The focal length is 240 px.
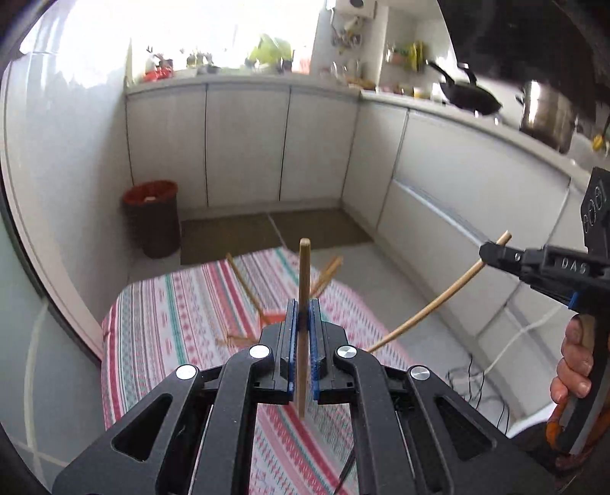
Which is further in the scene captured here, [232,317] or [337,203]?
[337,203]

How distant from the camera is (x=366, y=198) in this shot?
48.64 inches

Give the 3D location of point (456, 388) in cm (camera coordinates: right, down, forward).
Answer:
(52.8, 48.8, 58.7)

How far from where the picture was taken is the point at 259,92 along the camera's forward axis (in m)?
0.921

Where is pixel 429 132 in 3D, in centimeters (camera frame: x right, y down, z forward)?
(49.1, -46.1, 75.4)

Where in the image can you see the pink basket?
(273, 318)

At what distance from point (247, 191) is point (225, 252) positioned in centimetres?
38.0

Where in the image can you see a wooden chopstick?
(304, 267)

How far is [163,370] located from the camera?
1.106ft

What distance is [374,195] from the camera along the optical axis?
1.166 metres

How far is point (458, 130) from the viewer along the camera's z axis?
62.9 cm

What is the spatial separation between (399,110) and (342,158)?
0.492m

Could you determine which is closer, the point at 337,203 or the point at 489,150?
the point at 489,150

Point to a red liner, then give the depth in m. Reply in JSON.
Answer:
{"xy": [141, 192], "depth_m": 0.891}

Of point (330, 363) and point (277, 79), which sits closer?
point (330, 363)

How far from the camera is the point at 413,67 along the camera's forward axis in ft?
3.705

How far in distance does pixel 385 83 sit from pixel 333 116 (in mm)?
630

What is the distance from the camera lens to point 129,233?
872 millimetres

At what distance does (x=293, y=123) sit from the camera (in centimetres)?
107.8

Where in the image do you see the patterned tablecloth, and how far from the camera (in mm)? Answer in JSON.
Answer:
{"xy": [172, 324], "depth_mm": 425}

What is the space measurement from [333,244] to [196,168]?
805mm
